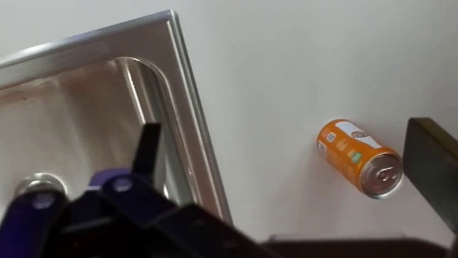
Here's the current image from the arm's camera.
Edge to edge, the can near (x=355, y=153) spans 0.054m.
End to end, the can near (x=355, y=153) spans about 0.108m.
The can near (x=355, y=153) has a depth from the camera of 0.488m.
